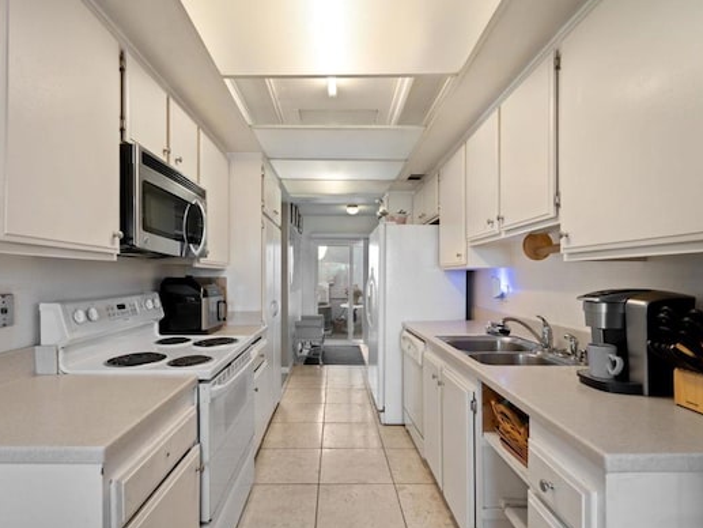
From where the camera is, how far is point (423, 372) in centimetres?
254

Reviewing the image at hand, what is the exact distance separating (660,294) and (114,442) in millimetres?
1590

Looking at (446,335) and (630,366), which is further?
(446,335)

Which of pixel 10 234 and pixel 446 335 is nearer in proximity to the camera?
pixel 10 234

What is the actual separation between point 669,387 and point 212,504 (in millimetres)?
1655

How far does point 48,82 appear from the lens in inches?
43.1

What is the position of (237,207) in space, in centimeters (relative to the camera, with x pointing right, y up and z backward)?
(-93, 46, -307)

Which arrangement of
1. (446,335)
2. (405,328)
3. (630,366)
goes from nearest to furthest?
(630,366)
(446,335)
(405,328)

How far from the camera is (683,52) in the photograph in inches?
41.4

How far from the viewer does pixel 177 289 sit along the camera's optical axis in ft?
7.49

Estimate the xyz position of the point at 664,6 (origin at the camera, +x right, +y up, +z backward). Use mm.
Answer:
(868, 717, -1112)

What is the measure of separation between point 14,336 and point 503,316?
269cm

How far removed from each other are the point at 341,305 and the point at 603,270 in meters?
5.96

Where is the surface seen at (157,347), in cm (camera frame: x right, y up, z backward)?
(-100, -43, -191)

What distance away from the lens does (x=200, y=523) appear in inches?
56.4

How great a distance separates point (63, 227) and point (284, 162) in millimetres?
2318

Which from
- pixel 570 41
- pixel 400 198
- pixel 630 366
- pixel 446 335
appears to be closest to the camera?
pixel 630 366

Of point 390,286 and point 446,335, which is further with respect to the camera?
point 390,286

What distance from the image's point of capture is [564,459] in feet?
3.38

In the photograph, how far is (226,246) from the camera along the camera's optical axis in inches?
113

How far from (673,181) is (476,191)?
1393mm

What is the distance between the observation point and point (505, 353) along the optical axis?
83.5 inches

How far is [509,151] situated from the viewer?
1.99 m
